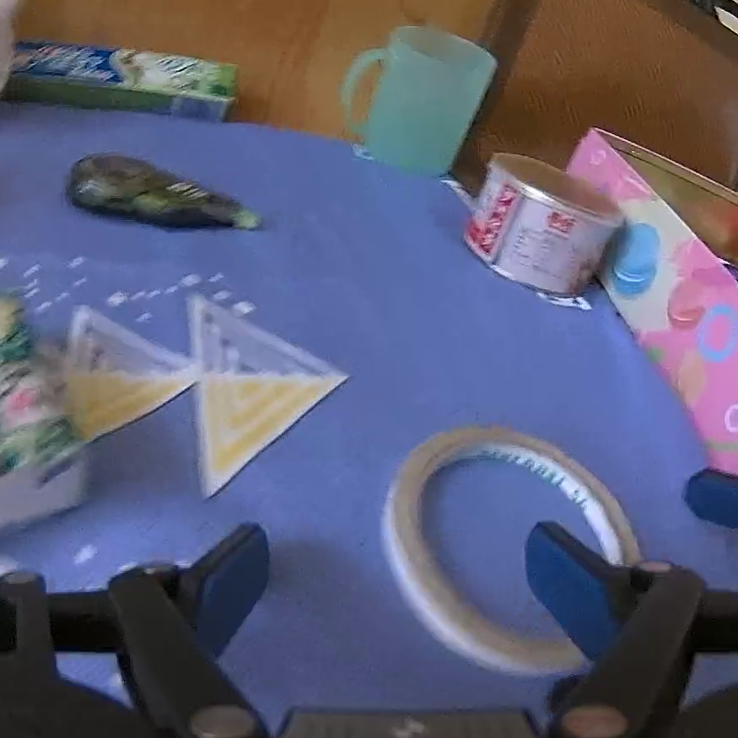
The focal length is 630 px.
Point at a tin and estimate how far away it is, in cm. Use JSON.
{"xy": [540, 226], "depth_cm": 32.5}
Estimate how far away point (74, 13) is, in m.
0.369
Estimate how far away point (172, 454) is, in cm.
17.5
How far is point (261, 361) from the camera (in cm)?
22.1
